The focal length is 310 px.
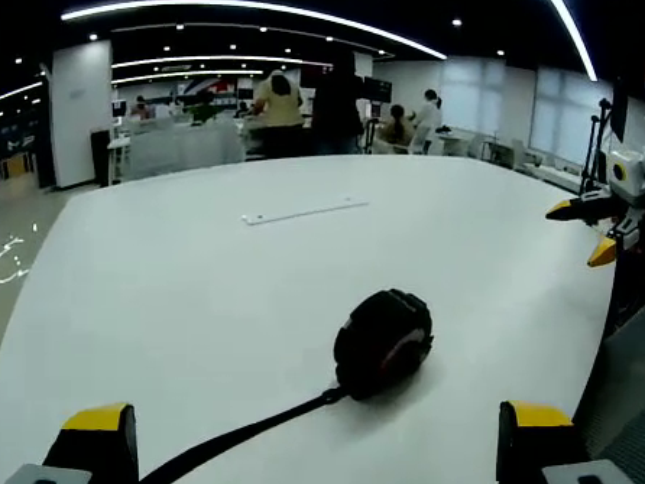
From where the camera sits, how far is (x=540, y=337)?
0.29 m

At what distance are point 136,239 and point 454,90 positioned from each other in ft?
23.07

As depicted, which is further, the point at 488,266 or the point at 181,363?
the point at 488,266

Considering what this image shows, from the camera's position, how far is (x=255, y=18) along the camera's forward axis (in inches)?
177.45

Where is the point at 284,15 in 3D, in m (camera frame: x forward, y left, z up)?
(4.535, 0.748, 4.209)

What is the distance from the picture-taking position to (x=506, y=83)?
4794mm

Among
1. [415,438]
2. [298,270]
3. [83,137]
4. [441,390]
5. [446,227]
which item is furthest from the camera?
[83,137]

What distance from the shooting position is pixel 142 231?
0.53 meters

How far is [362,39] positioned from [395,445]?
6.96 metres

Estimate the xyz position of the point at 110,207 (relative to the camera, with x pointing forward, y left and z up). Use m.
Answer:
(0.671, 0.559, 0.099)

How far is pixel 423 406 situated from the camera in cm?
22.6

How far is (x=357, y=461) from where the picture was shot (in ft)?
0.60

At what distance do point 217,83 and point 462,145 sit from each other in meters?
5.14

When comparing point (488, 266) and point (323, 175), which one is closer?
point (488, 266)

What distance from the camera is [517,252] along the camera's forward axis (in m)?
0.51

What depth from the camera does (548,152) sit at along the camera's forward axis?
4426mm

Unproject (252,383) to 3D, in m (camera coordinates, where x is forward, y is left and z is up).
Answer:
(0.247, 0.063, -0.124)

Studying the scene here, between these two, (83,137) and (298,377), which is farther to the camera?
(83,137)

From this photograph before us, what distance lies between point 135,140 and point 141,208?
25.14 inches

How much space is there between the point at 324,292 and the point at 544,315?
12.04 inches

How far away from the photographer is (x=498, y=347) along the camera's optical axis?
0.938 feet

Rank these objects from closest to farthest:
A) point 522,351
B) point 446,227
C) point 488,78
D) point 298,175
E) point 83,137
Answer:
point 522,351, point 446,227, point 298,175, point 83,137, point 488,78

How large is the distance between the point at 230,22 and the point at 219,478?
627.4cm
